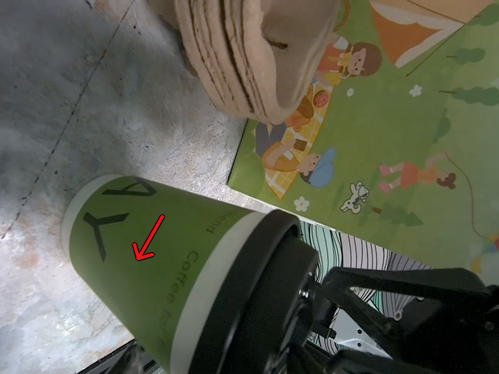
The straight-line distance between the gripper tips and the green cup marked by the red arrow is 0.045 meters.
